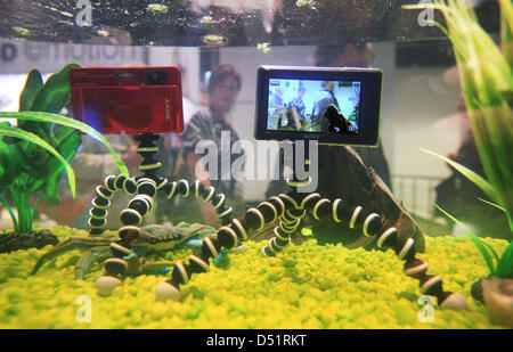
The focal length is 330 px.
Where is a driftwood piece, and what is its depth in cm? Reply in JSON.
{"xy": [357, 191], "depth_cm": 33.5}
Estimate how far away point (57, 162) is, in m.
0.327
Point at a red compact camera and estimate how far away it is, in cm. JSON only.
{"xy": [128, 99], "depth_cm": 26.8}
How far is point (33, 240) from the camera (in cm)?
31.9
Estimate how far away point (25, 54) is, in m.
0.355
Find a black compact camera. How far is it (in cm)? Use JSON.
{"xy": [318, 104], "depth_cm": 25.5}
